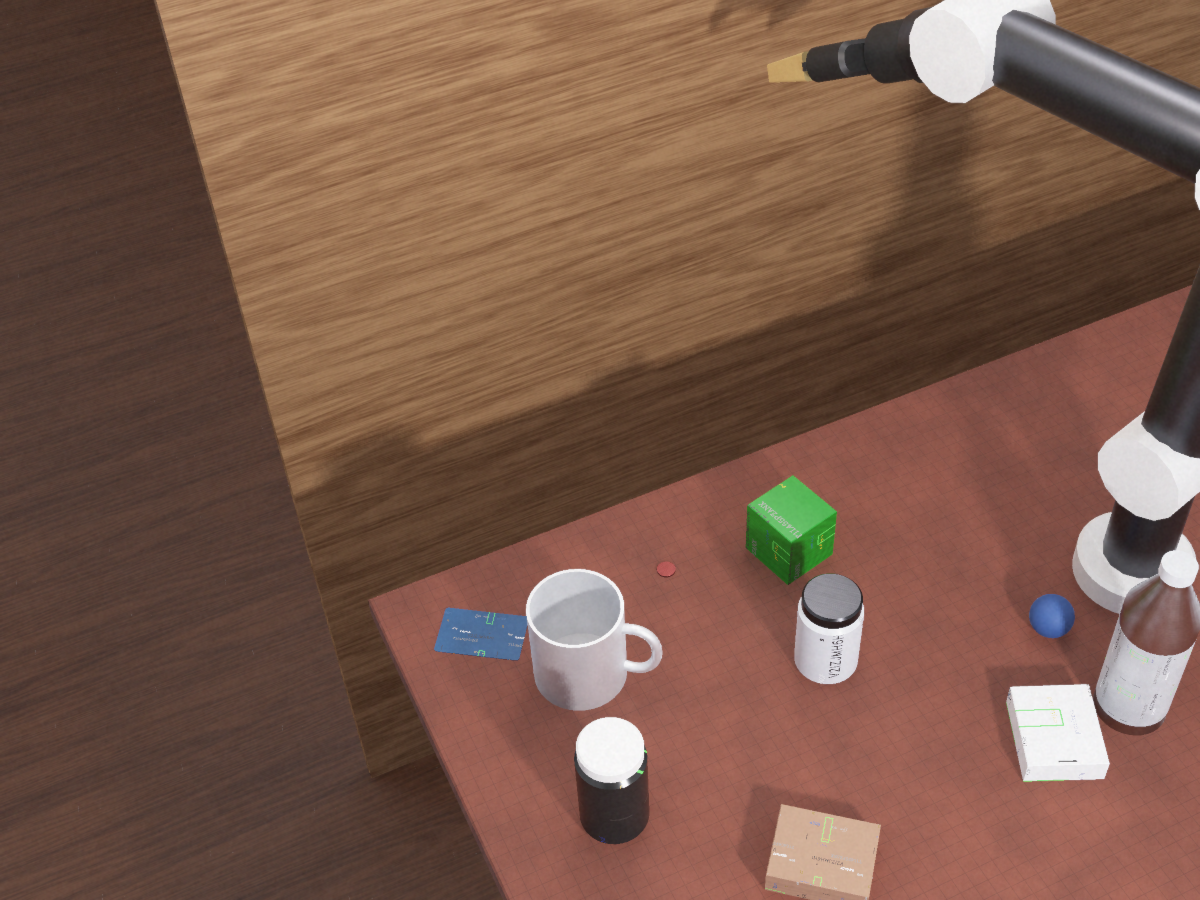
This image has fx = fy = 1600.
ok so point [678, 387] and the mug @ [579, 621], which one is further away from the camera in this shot point [678, 387]
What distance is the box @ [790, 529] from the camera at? about 158 cm
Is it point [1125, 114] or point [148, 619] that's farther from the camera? point [148, 619]
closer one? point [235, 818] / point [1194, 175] point [1194, 175]
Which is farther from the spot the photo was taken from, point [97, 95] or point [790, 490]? point [97, 95]
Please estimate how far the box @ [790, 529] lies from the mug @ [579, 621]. about 23 cm
